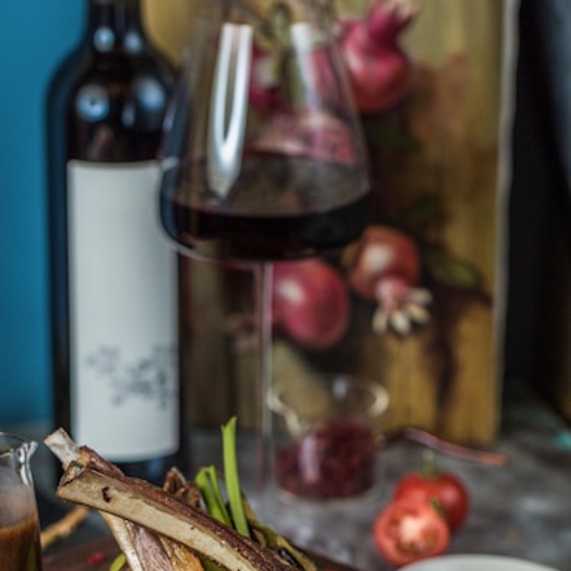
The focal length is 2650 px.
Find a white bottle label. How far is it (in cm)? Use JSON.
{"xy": [121, 312], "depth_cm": 136.9}
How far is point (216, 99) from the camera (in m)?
1.30
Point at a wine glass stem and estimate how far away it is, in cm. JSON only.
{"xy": [264, 378], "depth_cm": 139.8}
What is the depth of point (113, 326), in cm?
137.0
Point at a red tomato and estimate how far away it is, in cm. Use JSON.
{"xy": [435, 494], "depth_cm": 137.5}
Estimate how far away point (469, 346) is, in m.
1.49
